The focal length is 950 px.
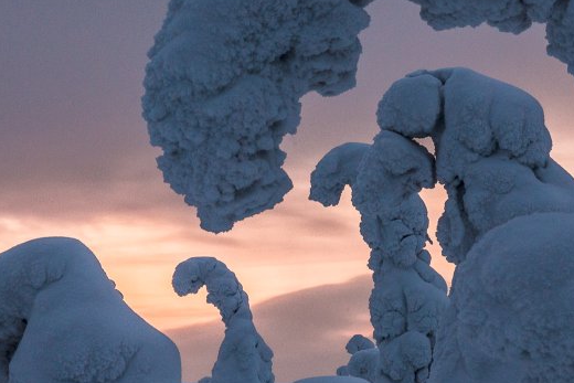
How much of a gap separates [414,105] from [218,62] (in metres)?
3.81

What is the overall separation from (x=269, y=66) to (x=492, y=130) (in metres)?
3.54

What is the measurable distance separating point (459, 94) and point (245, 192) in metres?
3.78

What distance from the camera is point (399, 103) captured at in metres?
6.38

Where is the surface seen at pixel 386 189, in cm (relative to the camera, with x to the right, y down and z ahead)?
(70, -1, 660)

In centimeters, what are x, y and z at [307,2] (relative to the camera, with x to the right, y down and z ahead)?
(6, -56, 283)

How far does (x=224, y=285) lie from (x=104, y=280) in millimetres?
11815

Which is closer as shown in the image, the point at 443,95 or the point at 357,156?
the point at 443,95

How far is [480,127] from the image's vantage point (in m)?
6.06

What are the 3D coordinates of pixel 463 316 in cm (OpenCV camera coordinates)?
(45, 32, 238)

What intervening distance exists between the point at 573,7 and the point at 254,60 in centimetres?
103

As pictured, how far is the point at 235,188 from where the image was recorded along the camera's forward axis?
8.88 ft

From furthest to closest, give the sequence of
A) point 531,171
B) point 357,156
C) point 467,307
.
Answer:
1. point 357,156
2. point 531,171
3. point 467,307

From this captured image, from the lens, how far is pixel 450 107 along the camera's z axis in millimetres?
6240

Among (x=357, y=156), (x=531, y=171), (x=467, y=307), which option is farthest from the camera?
(x=357, y=156)

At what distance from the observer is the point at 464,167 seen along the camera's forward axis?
20.1ft

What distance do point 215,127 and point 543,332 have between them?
106 centimetres

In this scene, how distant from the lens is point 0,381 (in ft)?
14.8

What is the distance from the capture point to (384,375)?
441 inches

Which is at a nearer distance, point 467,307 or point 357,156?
point 467,307

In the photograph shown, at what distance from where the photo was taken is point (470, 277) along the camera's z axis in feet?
7.77

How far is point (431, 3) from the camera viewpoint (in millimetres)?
2999
